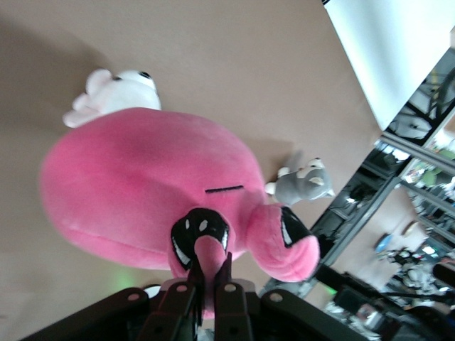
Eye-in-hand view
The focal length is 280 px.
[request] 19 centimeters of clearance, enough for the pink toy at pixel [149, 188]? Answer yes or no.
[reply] yes
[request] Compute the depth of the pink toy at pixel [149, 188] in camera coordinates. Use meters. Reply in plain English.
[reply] In this image, the depth of the pink toy at pixel [149, 188] is roughly 0.185 meters.
